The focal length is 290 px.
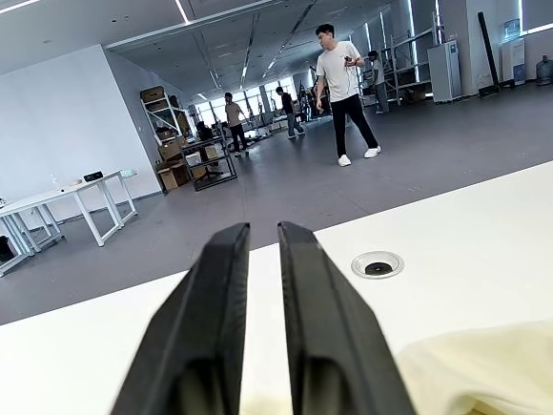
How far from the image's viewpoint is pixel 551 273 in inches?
11.30

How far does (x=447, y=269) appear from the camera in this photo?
0.339m

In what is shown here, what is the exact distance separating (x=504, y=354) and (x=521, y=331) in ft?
0.107

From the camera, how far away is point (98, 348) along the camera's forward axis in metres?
0.382

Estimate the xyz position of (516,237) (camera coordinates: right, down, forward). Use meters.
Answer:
(0.309, 0.038, 0.362)

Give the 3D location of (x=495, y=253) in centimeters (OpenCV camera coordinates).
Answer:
(26.9, 5.6, 34.4)

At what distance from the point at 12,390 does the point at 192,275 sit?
0.465 meters

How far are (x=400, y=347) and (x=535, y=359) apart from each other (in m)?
0.095

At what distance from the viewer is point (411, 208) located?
1.715 ft

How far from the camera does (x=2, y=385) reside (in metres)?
0.358

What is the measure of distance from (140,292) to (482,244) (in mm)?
537

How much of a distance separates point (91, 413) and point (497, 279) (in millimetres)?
445

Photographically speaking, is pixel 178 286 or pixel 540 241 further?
pixel 540 241

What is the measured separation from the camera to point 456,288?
0.304 metres

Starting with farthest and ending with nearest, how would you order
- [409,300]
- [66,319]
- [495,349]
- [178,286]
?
[66,319] > [409,300] > [495,349] > [178,286]

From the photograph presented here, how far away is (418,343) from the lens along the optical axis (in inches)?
9.72

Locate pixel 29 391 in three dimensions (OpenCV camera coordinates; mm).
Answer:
(-298, 222, 336)

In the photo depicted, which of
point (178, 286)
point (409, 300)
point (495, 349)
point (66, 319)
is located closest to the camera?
point (178, 286)

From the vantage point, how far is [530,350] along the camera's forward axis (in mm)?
209

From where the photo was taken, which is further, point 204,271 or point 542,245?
point 542,245

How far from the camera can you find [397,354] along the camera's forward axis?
24.3 cm

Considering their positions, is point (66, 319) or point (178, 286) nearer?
point (178, 286)

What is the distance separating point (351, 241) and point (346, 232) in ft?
0.131
